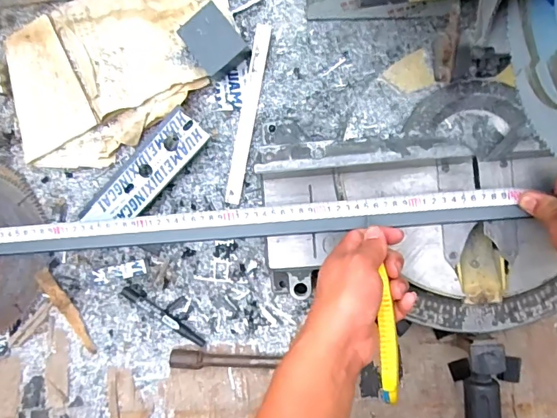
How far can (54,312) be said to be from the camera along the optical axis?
25.12 inches

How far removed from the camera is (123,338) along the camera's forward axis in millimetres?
622

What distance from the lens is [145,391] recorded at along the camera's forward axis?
1.990 feet

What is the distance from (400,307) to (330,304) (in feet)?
0.310

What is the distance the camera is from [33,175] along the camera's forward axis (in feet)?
2.174

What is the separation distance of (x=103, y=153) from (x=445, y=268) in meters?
0.475

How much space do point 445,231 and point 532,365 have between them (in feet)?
0.721

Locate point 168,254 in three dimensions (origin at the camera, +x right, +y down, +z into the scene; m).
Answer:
(-0.152, 0.063, 0.619)

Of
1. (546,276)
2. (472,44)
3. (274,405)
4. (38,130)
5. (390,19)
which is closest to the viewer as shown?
(274,405)

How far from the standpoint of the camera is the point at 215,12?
0.576 metres

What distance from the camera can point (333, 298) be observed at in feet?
1.247

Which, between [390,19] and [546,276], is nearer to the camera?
[546,276]

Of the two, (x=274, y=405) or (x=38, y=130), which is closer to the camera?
(x=274, y=405)

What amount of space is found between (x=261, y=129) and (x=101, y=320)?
346mm

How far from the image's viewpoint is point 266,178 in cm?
52.0

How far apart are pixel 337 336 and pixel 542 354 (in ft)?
1.126

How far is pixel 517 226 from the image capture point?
48.7 cm

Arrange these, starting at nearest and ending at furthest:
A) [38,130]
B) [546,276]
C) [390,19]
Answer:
1. [546,276]
2. [390,19]
3. [38,130]

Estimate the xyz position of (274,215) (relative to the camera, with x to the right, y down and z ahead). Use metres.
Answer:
(-0.004, 0.007, 0.490)

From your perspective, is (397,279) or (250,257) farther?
(250,257)

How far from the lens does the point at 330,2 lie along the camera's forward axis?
21.80 inches

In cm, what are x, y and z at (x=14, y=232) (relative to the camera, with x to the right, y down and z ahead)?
(-31.1, 2.8, 52.8)

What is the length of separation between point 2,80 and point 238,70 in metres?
0.351
